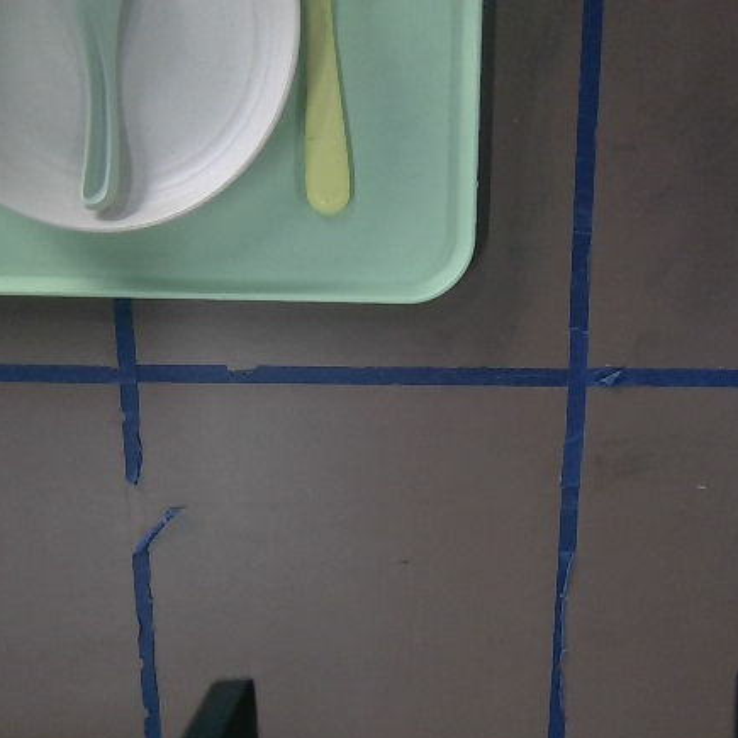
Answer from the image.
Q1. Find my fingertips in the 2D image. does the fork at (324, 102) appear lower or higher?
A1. In the 2D image, the fork at (324, 102) appears higher than the fingertips.

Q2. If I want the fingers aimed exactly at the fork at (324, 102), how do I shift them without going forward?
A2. You'd go 68 mm to the left and 185 mm up.

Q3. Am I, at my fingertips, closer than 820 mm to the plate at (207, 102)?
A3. yes

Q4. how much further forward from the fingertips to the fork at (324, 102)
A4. It's 250 mm.

